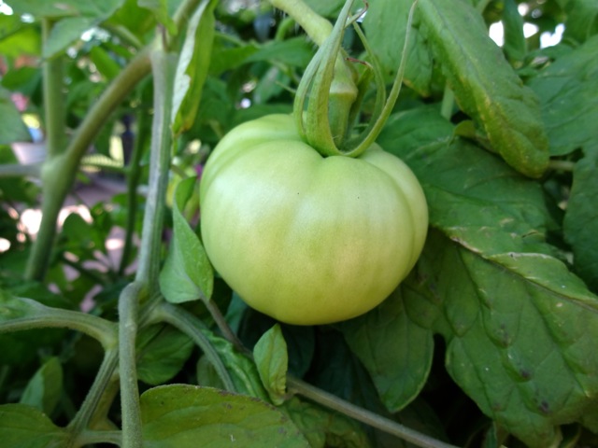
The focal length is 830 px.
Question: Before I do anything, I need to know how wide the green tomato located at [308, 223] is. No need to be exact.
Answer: 7cm.

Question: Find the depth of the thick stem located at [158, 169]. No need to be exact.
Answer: 30cm.

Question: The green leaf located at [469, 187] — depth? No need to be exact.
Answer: 29cm.

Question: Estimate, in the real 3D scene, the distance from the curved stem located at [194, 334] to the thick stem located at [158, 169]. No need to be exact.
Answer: 7cm.

